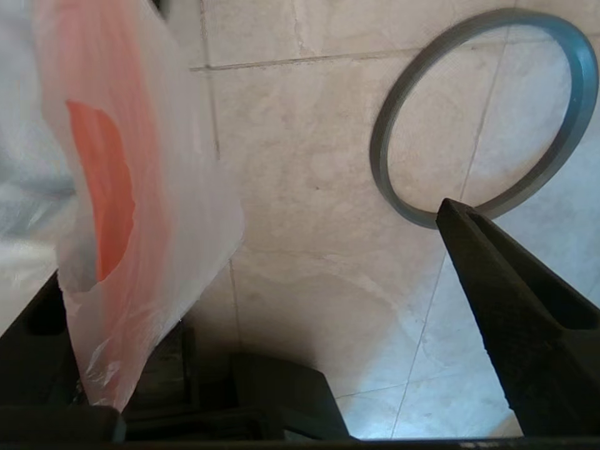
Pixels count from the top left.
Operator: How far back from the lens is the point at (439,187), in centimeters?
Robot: 55 centimeters
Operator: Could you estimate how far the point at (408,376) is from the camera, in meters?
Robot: 0.79 meters
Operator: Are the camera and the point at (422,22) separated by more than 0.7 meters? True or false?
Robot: False
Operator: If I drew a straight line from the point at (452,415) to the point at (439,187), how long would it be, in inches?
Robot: 24 inches
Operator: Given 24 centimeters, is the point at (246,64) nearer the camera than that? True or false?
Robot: False
